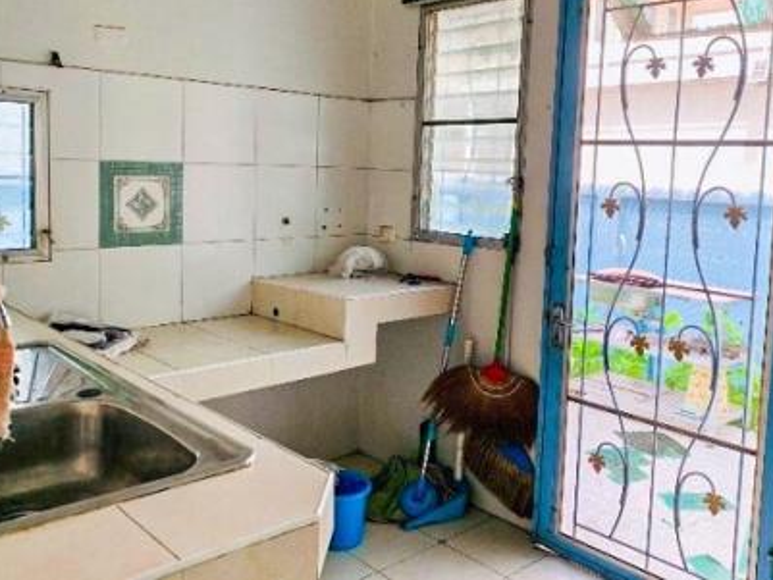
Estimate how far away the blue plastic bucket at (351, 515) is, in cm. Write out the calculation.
Opposite edges: (354, 469), (348, 551)
Physical span ≈ 28.9 cm
Span in pixels = √((354 - 348)² + (551 - 469)²) = 82 px
Focal length ≈ 710 px
Distance = focal length · physical span / span in pixels = 710 · 28.9 / 82 = 250.2 cm
